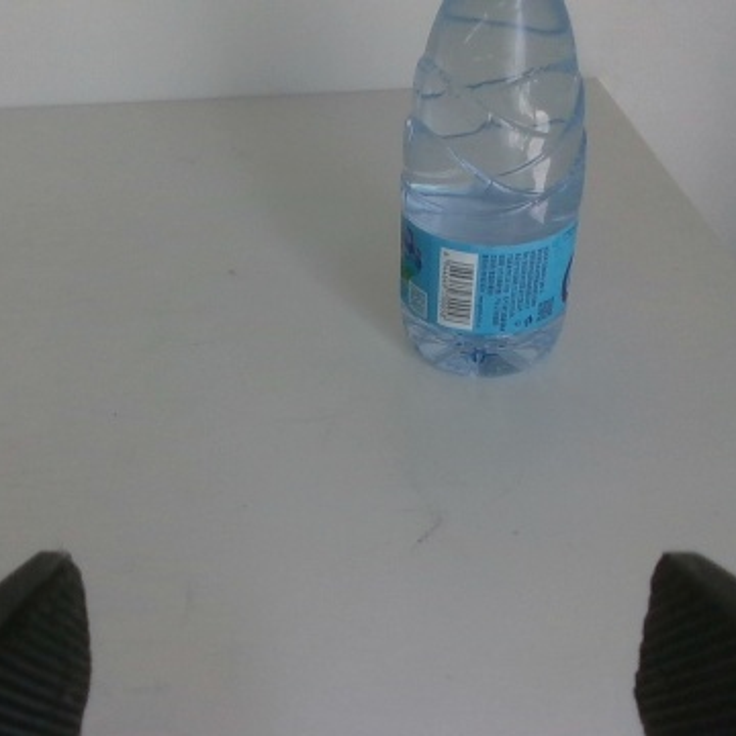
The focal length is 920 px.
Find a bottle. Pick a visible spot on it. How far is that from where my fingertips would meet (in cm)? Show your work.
Where the fingertips would meet: pixel (370, 613), depth ≈ 11.9 cm
Bottle: pixel (493, 125), depth ≈ 30.7 cm
Ahead = object depth - fingertip depth = 30.7 - 11.9 = 18.8 cm
Right of the fingertips ≈ 5.1 cm
Down from the fingertips ≈ -11.2 cm
Total distance = sqrt(ahead^2 + right^2 + down^2) = sqrt(18.8^2 + 5.1^2 + (-11.2)^2) = 22.5 cm
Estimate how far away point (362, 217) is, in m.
0.480
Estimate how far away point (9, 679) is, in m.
0.092
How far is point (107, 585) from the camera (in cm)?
29.3
